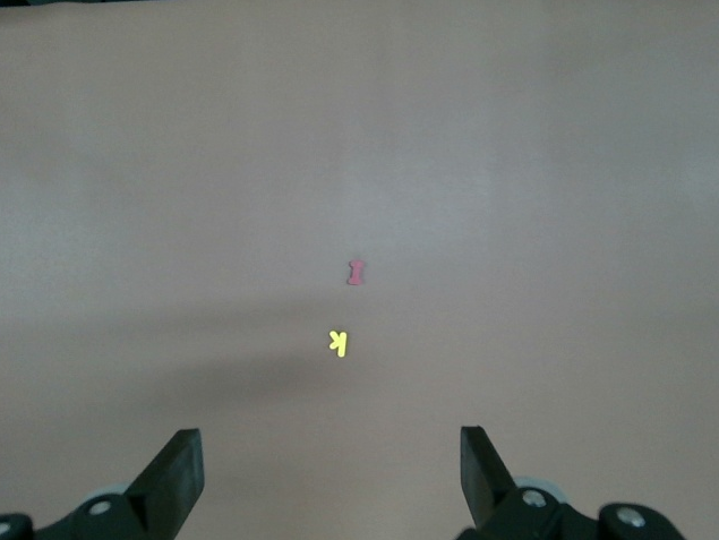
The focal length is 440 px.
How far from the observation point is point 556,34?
57.2 centimetres

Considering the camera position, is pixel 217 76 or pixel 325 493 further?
pixel 325 493

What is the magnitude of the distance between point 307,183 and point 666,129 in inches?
19.30

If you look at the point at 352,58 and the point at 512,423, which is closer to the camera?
the point at 352,58

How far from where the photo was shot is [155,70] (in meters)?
0.55

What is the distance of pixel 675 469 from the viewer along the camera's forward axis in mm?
617

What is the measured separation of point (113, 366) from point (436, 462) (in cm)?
45.4

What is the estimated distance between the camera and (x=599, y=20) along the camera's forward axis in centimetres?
57.3

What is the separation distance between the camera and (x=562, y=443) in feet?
2.00

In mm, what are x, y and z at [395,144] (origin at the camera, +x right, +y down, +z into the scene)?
(47, -164, 573)

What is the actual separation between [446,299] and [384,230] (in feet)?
0.41

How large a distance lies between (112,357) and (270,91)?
0.40 meters

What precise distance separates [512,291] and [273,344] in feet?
1.08

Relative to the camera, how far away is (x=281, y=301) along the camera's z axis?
58.0 cm

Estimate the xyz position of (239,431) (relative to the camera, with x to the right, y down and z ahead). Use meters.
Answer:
(-0.162, 0.219, 0.588)

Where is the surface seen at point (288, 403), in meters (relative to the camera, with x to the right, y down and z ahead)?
(-0.096, 0.180, 0.589)

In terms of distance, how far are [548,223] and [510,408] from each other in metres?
0.26

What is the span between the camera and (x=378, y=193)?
0.58 metres

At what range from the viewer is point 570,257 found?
0.59m

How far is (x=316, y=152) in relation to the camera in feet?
1.87
